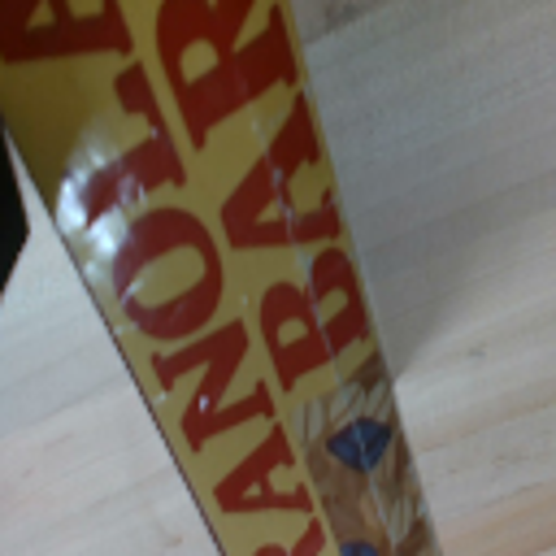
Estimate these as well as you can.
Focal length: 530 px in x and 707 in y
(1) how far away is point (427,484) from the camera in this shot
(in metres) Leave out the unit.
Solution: 0.243
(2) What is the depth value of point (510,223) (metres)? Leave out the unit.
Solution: 0.196
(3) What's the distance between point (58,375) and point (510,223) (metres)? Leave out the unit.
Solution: 0.180
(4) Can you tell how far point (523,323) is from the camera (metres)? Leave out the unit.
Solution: 0.212
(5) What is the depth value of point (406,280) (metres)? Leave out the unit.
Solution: 0.204
